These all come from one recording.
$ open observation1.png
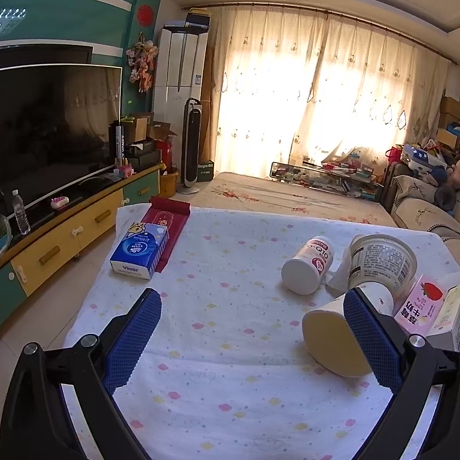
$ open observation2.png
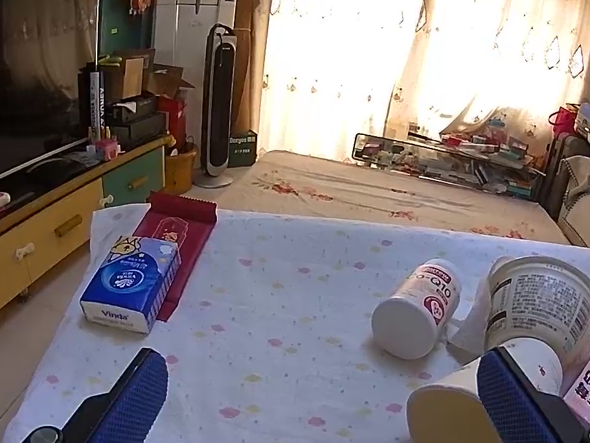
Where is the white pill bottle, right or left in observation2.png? Right
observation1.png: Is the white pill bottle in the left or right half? Right
